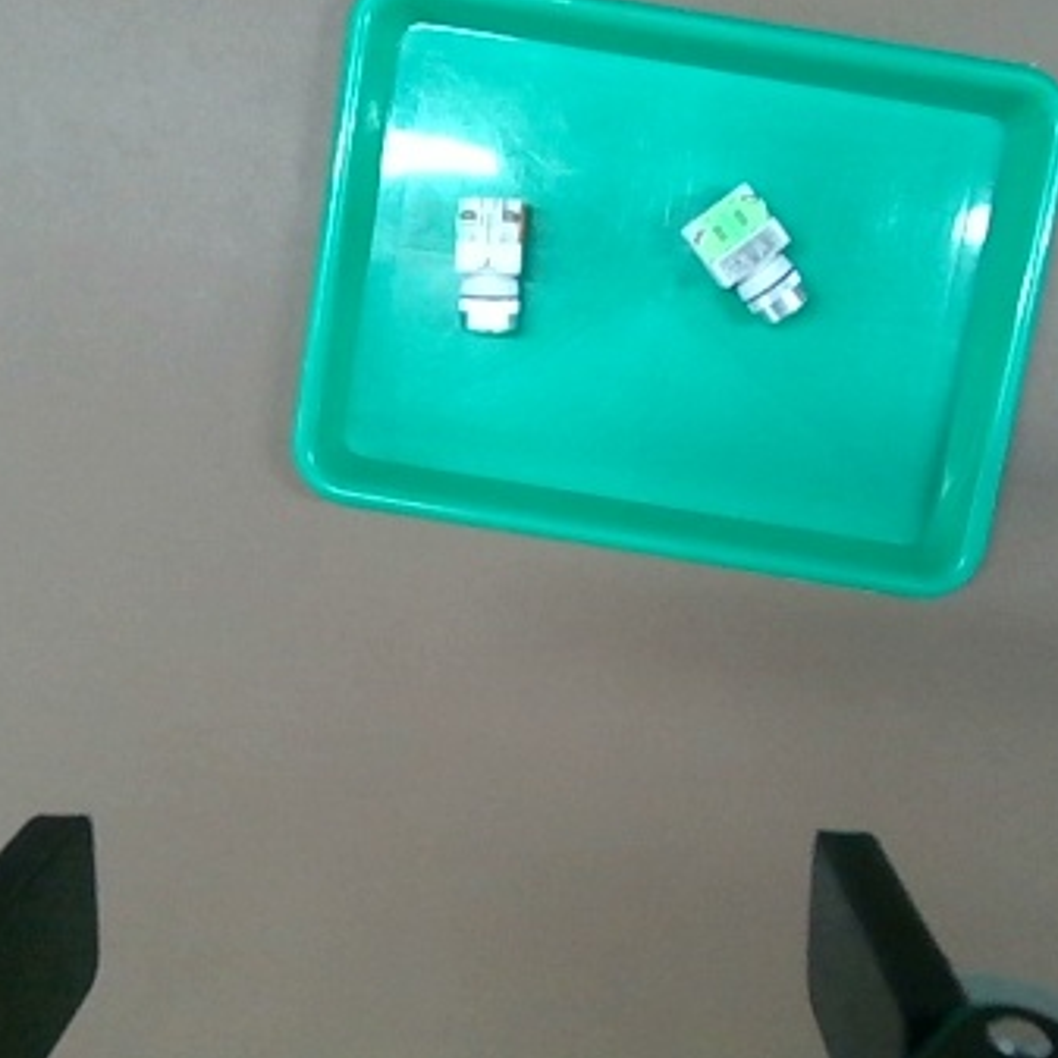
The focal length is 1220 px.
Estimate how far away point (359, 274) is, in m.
0.594
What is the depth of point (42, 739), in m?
0.636
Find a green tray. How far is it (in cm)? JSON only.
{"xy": [651, 419], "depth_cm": 60.6}
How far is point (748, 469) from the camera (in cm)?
60.8
